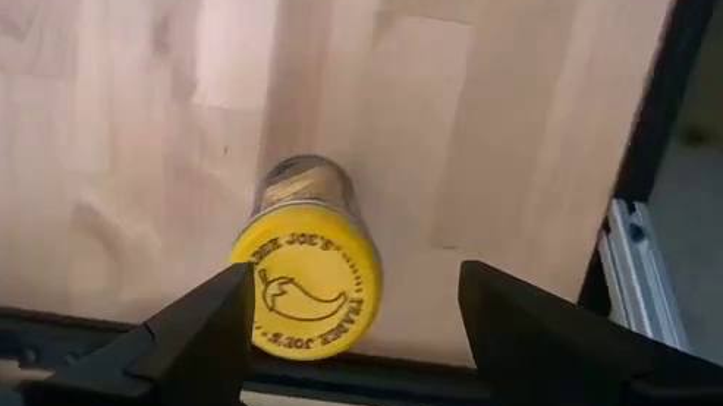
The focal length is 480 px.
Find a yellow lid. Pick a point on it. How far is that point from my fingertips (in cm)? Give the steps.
Where the fingertips would meet: pixel (350, 285), depth ≈ 11.0 cm
Yellow lid: pixel (310, 254), depth ≈ 14.1 cm
Ahead = object depth - fingertip depth = 14.1 - 11.0 = 3.1 cm
Right of the fingertips ≈ -0.9 cm
Down from the fingertips ≈ -0.4 cm
Straight-line distance = √(ahead² + right² + down²) = √(3.1² + (-0.9)² + (-0.4)²) = 3.3 cm
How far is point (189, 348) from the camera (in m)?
0.070
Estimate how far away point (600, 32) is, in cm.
22.5
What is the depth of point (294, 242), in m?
0.140
